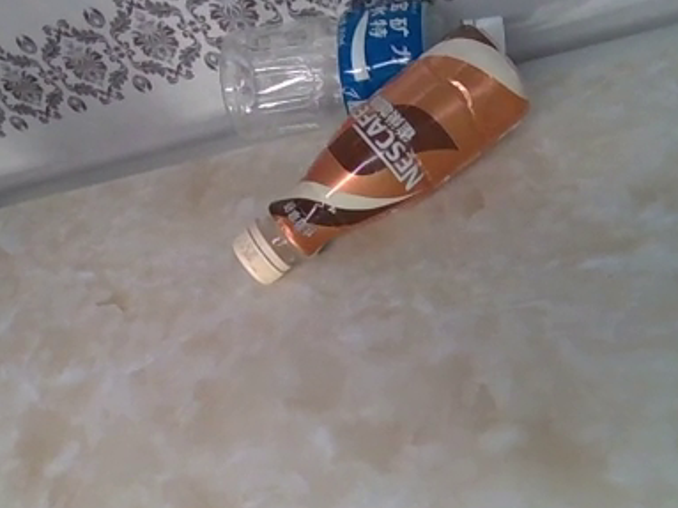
Query: I'd like to know which is nearer the camera: the surface at (140,82) or the blue label near (379,48).
Result: The blue label near (379,48)
Query: Looking at this photo, what's the depth of the surface at (599,292)? Answer in cm.
Result: Approximately 31.8cm
Query: Find the depth of the white cap near (261,254). Answer in cm.
Result: Approximately 36.7cm
Query: Which is closer: the surface at (415,438), the surface at (82,319)?
Result: The surface at (415,438)
Query: The surface at (526,0) — depth? Answer in cm.
Result: Approximately 42.2cm
Query: Not the pixel distance, the real one: how far is the white cap near (261,254) from the blue label near (379,48)? Answer in cm.
Result: Approximately 12.9cm
Query: Given the surface at (156,4) and the surface at (307,229), return the one farther from the camera.
Result: The surface at (156,4)
